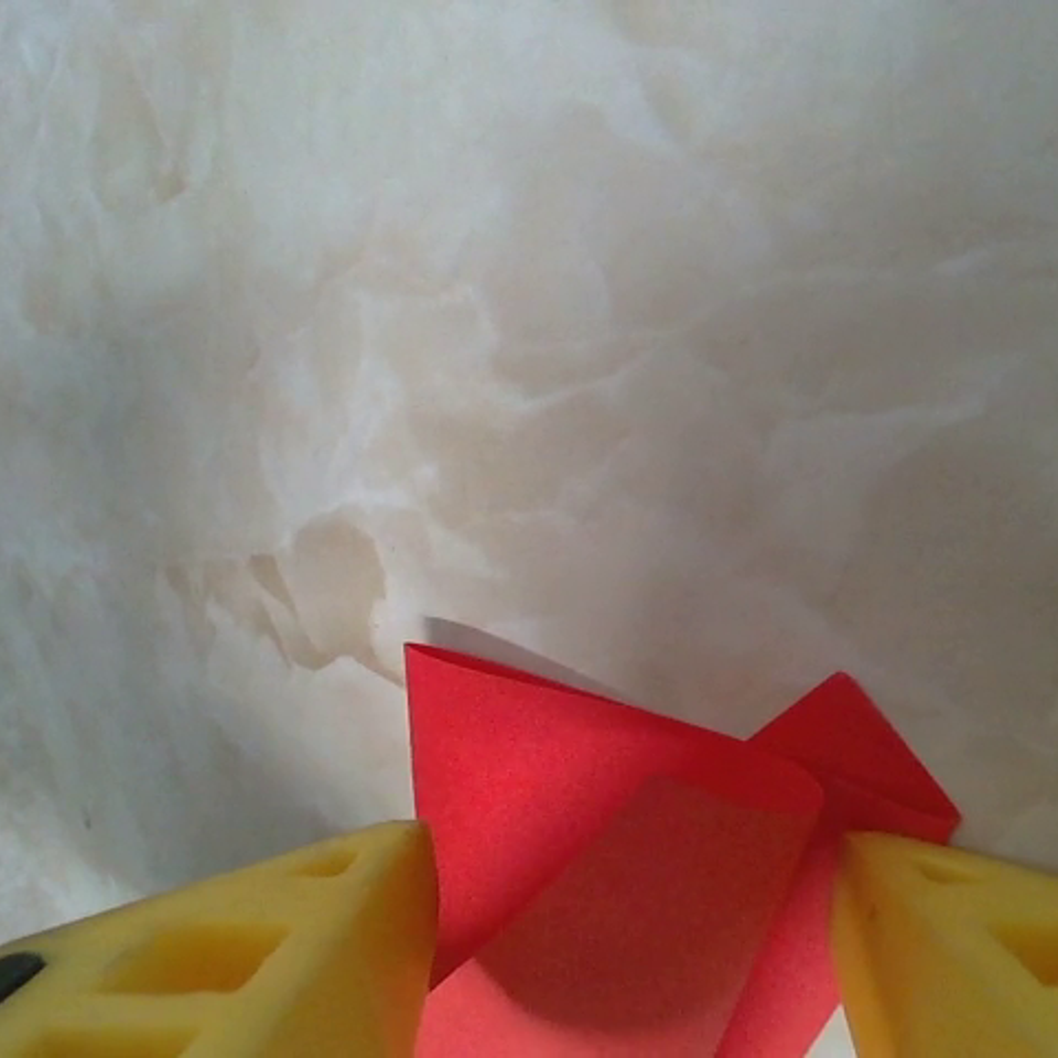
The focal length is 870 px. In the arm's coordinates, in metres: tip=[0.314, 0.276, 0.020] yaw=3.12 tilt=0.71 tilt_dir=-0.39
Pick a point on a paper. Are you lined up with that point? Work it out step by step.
Paper: pixel (635, 860)
Going straight down, the gripper lands at: (696, 834)
Offset right in the picture ~ -0.009 m
Offset up in the picture ~ -0.006 m
Picture right, in the arm's axes = (cos(yaw), sin(yaw)) = (cos(3.12), sin(3.12)) = (-1.000, 0.022)
Picture up, in the arm's axes = (-sin(yaw), cos(yaw)) = (-0.022, -1.000)
Move = offset right * picture right + offset up * picture up = -0.009 * (-1.000, 0.022) + (-0.006) * (-0.022, -1.000) = (0.009, 0.006) m
Target = tip + move = (0.314, 0.276) + (0.009, 0.006) = (0.323, 0.282) m
Length of the move = sqrt(0.009**2 + 0.006**2) = 0.011 m
Lined up (within 0.02 m)? 0.011 < 0.02, so yes
